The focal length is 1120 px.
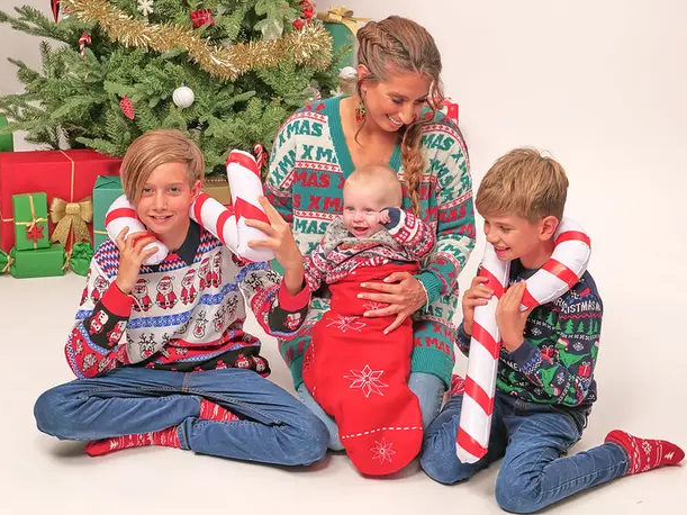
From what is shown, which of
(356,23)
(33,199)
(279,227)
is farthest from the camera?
(356,23)

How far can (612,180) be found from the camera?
596 cm

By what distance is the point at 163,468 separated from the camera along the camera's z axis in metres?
3.14

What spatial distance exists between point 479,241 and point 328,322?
6.69 ft

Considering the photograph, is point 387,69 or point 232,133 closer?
point 387,69

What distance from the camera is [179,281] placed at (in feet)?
10.6

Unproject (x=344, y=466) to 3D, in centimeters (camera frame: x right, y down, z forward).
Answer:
(0, 60, 322)

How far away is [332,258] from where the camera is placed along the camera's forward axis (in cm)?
332

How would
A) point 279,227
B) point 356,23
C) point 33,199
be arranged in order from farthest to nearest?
point 356,23 > point 33,199 > point 279,227

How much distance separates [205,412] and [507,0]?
418cm

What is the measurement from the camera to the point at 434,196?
11.4ft

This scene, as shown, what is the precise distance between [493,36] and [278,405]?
4061mm

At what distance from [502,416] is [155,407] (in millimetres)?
987

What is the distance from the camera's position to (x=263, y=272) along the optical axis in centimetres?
336

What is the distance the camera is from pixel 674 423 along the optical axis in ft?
11.5

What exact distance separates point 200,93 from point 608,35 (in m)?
2.87

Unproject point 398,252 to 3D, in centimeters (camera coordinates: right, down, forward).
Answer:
(16, -1, 331)

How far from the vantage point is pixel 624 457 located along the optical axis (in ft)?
10.2

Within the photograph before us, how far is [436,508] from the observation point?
2984 mm

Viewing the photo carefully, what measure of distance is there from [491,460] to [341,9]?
128 inches

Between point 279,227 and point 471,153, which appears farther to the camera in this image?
point 471,153

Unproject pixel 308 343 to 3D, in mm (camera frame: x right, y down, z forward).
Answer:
(-109, 268, 3494)

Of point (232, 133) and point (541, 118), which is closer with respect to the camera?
point (232, 133)
